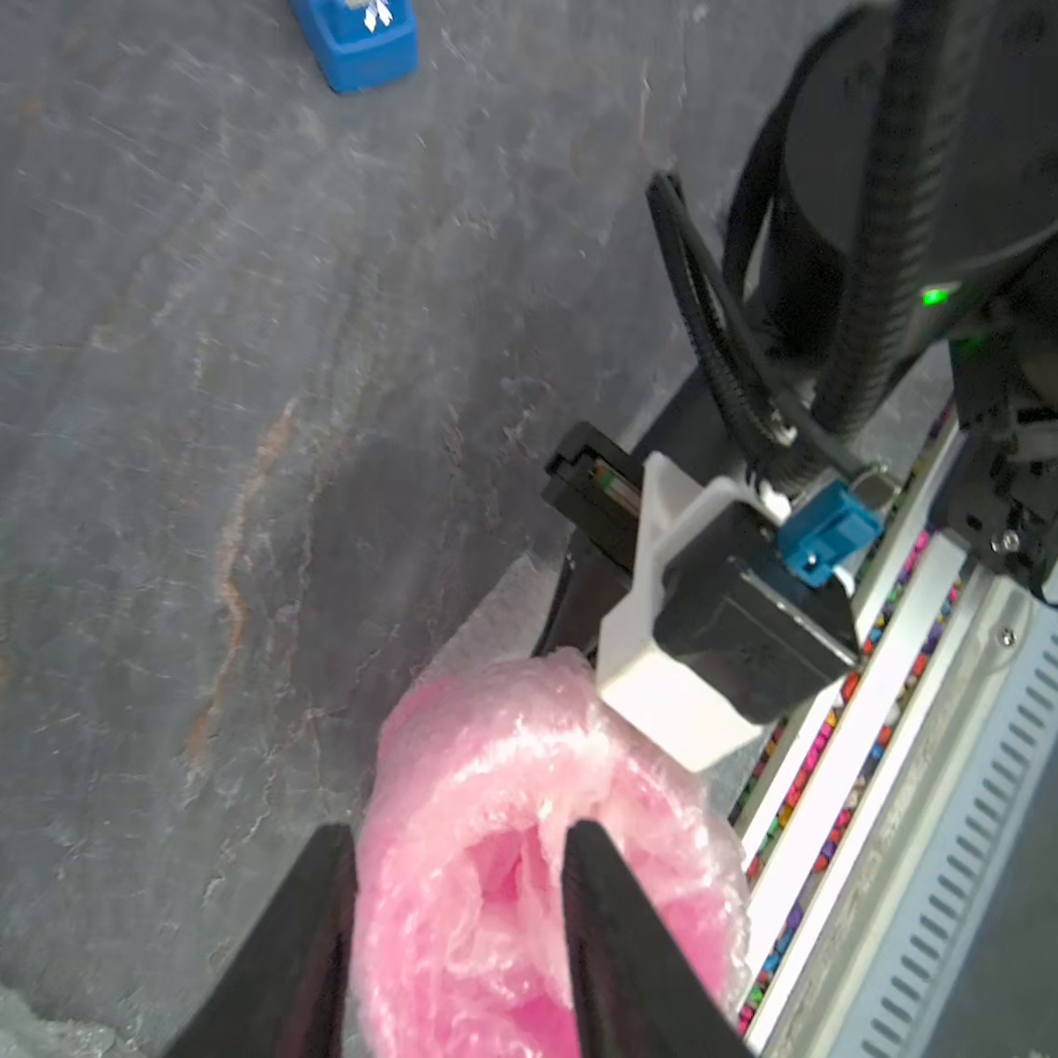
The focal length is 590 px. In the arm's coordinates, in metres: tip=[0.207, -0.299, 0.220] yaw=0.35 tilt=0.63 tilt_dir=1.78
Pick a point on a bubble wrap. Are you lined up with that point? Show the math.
Bubble wrap: pixel (508, 755)
Going straight down, the gripper lands at: (431, 795)
Gap right in the picture ≈ 0.016 m
Gap up in the picture ≈ 0.008 m
Picture right, in the arm's axes = (cos(yaw), sin(yaw)) = (cos(0.35), sin(0.35)) = (0.939, 0.343)
Picture up, in the arm's axes = (-sin(yaw), cos(yaw)) = (-0.343, 0.939)
Move = gap right · picture right + gap up · picture up = 0.016 · (0.939, 0.343) + 0.008 · (-0.343, 0.939) = (0.012, 0.013) m
Goal = tip + move = (0.207, -0.299) + (0.012, 0.013) = (0.219, -0.286) m
Distance to move = √(0.012² + 0.013²) = 0.018 m
Lined up (within 0.02 m)? 0.018 < 0.02, so yes
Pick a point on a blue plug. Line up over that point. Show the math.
Blue plug: pixel (831, 526)
Going straight down, the gripper lands at: (431, 795)
Gap right in the picture ≈ 0.077 m
Gap up in the picture ≈ 0.052 m
Picture right, in the arm's axes = (cos(yaw), sin(yaw)) = (cos(0.35), sin(0.35)) = (0.939, 0.343)
Picture up, in the arm's axes = (-sin(yaw), cos(yaw)) = (-0.343, 0.939)
Move = gap right · picture right + gap up · picture up = 0.077 · (0.939, 0.343) + 0.052 · (-0.343, 0.939) = (0.054, 0.075) m
Goal = tip + move = (0.207, -0.299) + (0.054, 0.075) = (0.261, -0.224) m
Distance to move = √(0.054² + 0.075²) = 0.092 m
Lined up already (within 0.02 m)? 0.092 ≥ 0.02, so no
